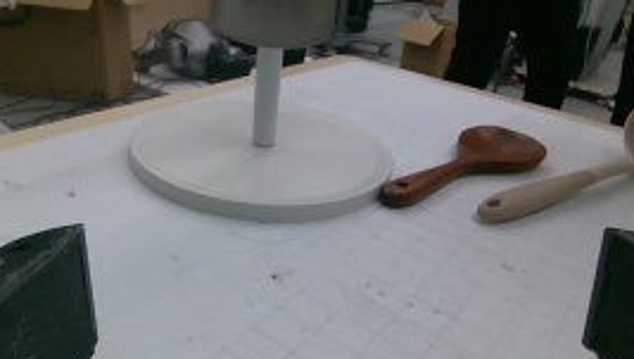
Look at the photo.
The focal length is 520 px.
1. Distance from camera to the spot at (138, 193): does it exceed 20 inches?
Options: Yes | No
No
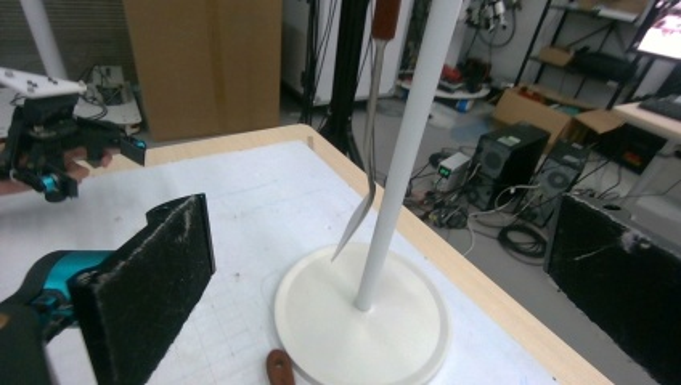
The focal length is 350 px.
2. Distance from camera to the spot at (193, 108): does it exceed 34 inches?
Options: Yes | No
Yes
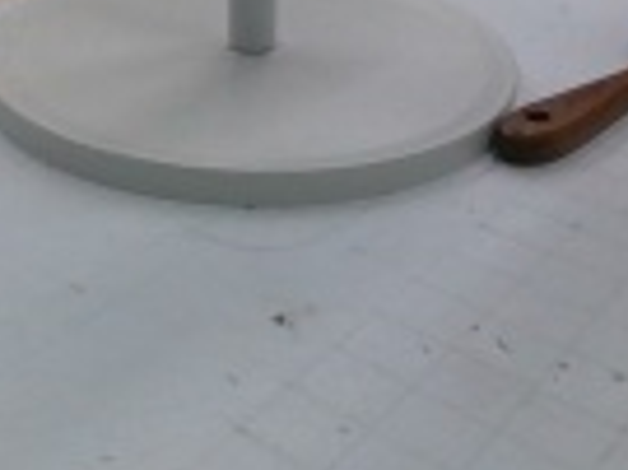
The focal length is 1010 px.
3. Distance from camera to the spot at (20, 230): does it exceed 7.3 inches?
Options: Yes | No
Yes
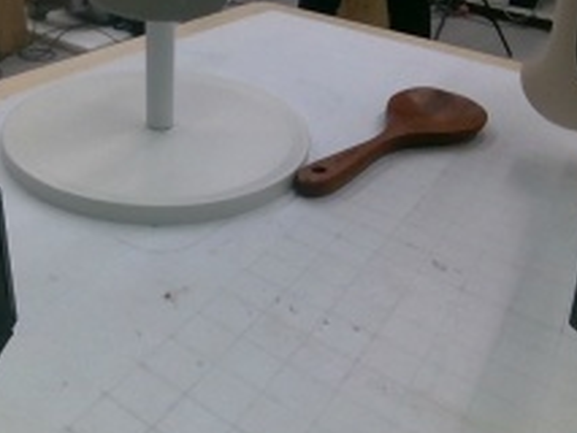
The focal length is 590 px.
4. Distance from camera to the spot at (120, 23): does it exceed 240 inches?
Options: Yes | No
No
